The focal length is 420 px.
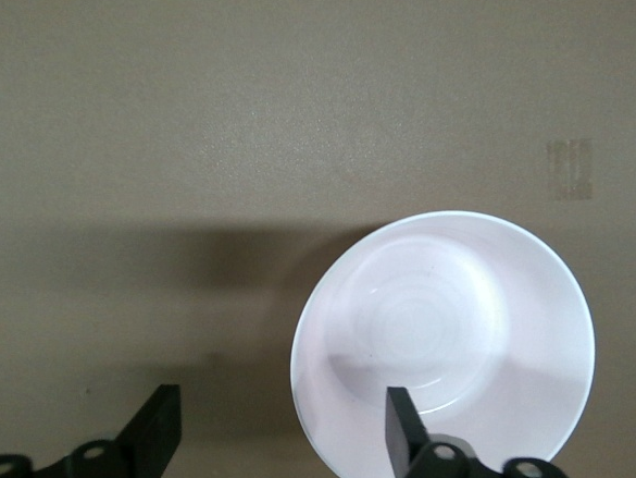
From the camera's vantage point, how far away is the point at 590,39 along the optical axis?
0.196m

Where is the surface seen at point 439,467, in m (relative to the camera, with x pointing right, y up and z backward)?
(0.030, -0.056, -0.102)

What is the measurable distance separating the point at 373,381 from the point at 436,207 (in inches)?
3.51

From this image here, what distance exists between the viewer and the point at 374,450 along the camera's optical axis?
190mm

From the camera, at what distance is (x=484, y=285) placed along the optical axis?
20.3 centimetres

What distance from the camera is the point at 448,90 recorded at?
0.193m

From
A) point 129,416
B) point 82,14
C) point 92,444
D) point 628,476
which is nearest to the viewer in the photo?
point 92,444

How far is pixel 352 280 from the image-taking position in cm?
19.8

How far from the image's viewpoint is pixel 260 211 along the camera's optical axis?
0.632 feet

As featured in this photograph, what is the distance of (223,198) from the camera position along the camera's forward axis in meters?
0.191

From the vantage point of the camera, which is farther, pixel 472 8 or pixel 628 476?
pixel 628 476

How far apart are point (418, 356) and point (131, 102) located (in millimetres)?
177

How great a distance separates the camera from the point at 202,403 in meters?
0.201

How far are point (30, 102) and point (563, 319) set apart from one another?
24.6cm

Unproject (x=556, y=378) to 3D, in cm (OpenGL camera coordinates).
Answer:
(10.4, -6.1, -18.4)

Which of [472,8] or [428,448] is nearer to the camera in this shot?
[428,448]

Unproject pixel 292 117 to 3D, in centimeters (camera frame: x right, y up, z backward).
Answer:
(-1.1, 5.5, -18.9)

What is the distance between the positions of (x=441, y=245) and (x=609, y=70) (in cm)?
11.3

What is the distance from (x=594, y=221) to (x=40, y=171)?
259 millimetres

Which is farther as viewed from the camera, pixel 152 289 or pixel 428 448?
pixel 152 289

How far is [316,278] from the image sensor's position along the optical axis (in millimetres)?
199

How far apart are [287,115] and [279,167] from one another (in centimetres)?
2.3

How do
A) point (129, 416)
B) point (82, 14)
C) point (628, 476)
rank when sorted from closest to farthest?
1. point (82, 14)
2. point (129, 416)
3. point (628, 476)
